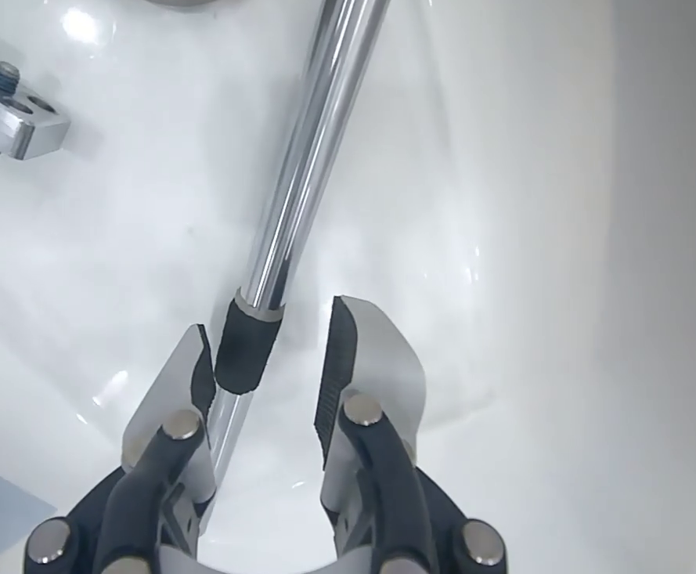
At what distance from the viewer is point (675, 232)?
0.166 metres

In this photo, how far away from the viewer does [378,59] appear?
0.373 ft

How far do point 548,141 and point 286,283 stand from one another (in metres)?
0.099

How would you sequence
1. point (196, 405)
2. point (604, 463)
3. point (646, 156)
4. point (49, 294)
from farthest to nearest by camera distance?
1. point (604, 463)
2. point (646, 156)
3. point (49, 294)
4. point (196, 405)

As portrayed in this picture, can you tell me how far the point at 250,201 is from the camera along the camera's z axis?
122mm

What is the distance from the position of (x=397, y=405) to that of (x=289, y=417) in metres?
0.090

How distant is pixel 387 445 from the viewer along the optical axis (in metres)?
0.078

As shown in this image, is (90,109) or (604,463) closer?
(90,109)

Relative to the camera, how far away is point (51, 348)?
0.419 ft

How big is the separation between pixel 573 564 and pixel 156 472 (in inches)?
13.91

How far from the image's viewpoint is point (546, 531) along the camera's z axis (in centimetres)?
26.0

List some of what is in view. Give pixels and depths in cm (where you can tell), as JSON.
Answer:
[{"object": "chrome rod", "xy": [317, 132], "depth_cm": 10.9}, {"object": "clear bin", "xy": [576, 227]}]

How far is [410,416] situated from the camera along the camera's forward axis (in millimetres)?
91

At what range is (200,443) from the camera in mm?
76

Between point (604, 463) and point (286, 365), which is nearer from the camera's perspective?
point (286, 365)

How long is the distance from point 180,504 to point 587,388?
0.196m

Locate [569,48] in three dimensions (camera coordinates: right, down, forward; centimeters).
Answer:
(6.7, -7.2, 12.5)

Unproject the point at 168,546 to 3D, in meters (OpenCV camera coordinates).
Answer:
(-0.030, 0.044, 0.059)
